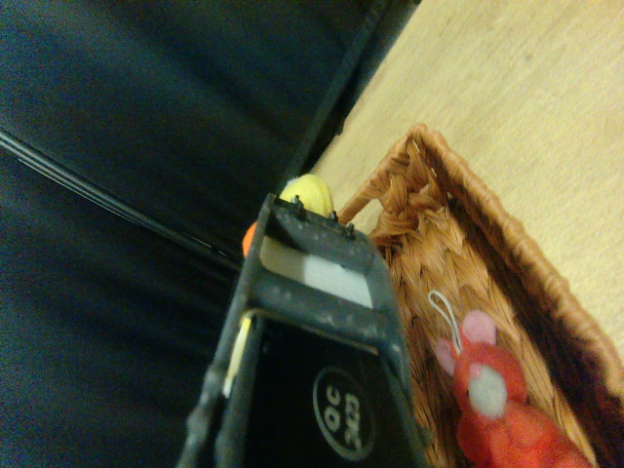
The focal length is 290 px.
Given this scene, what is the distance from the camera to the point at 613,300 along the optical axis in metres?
0.13
